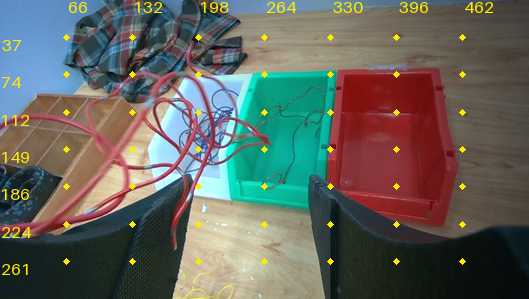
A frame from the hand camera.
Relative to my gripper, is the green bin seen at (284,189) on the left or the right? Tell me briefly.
Right, judging by the image.

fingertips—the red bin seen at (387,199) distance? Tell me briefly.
Around 19.7 cm to the red bin seen at (387,199).

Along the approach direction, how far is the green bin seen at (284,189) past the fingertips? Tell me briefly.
8.8 cm from the fingertips.

